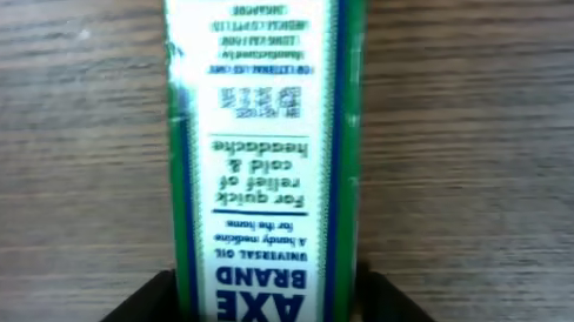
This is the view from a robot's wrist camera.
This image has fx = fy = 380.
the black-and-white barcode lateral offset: Left 0.2 centimetres.
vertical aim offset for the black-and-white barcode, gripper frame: Up 5.1 centimetres.
